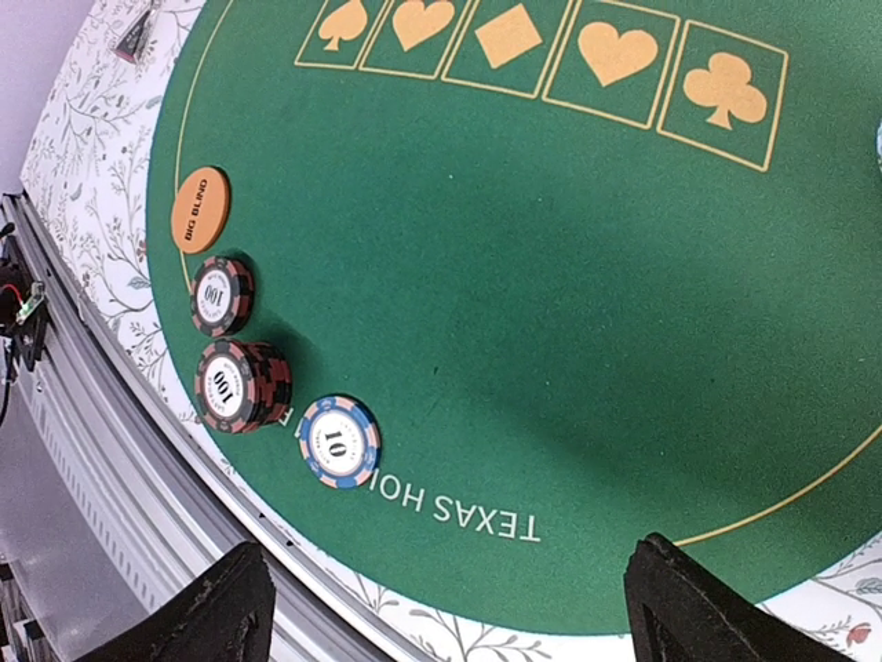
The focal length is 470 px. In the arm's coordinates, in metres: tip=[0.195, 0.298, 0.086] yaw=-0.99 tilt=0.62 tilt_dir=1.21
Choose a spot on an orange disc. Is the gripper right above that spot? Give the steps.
Orange disc: at (200, 213)
Going straight down, the gripper lands at: (528, 481)
Gap right in the picture ≈ -0.170 m
Gap up in the picture ≈ 0.125 m
Picture right, in the arm's axes = (cos(yaw), sin(yaw)) = (cos(-0.99), sin(-0.99)) = (0.549, -0.836)
Picture up, in the arm's axes = (-sin(yaw), cos(yaw)) = (0.836, 0.549)
Move = gap right * picture right + gap up * picture up = -0.170 * (0.549, -0.836) + 0.125 * (0.836, 0.549) = (0.011, 0.211) m
Target = tip + move = (0.195, 0.298) + (0.011, 0.211) = (0.206, 0.509) m
Distance to move = sqrt(0.011^2 + 0.211^2) = 0.211 m
Lined up (within 0.02 m)? 0.211 >= 0.02, so no
